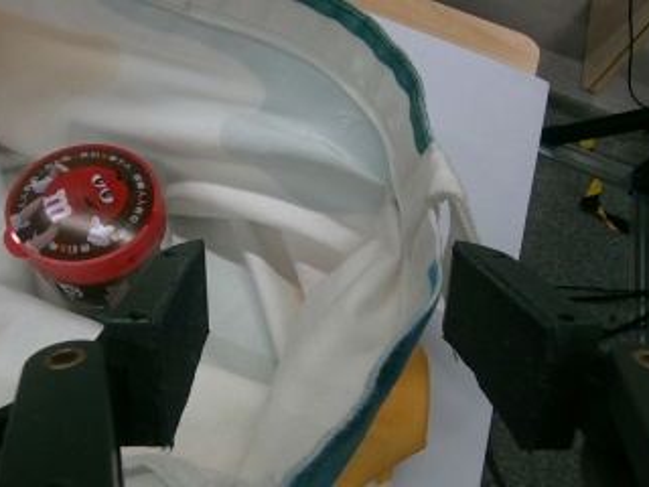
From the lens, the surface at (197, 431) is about 0.180 m away.
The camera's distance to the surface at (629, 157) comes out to 1.304 m.
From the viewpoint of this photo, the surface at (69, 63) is 0.226 m away.
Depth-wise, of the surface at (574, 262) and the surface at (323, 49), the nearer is the surface at (323, 49).
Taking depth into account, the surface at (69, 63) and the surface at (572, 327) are 0.258 m apart.
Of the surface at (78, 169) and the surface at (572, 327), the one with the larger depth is the surface at (78, 169).
